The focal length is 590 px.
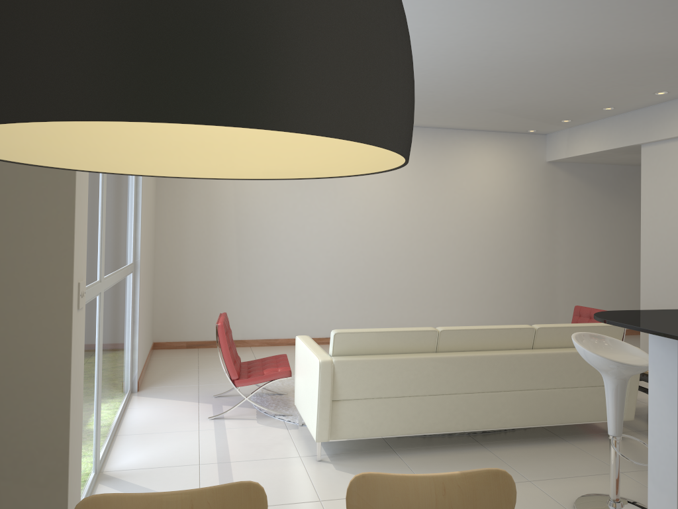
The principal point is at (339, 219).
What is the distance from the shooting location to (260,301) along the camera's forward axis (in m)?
8.15

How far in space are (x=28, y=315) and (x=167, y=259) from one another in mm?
5833

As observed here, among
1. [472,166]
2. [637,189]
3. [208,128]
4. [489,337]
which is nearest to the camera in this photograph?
[208,128]

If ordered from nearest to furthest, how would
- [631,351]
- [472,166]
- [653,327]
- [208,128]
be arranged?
[208,128] < [653,327] < [631,351] < [472,166]

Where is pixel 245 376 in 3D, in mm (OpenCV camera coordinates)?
(-818, 1378, 5152)

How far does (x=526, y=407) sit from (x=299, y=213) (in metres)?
4.61

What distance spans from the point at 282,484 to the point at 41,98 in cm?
367

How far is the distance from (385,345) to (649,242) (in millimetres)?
4690

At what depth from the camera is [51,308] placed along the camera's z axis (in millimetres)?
2170

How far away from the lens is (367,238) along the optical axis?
8.52 metres

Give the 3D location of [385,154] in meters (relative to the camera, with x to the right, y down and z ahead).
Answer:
(0.07, -0.10, 0.91)

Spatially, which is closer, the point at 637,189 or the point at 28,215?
the point at 28,215

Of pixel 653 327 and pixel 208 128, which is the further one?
pixel 653 327

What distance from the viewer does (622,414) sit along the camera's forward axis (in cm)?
337

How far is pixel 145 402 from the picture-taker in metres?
5.42

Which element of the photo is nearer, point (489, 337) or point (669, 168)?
point (489, 337)

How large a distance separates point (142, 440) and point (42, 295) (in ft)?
8.90

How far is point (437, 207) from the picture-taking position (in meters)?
8.79

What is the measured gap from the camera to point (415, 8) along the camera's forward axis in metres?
4.16

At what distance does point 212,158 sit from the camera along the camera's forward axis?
1090 mm

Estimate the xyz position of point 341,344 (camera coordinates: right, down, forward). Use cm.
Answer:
(2, 87, 407)

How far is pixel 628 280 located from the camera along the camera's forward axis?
31.4 ft

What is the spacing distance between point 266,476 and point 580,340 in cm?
218
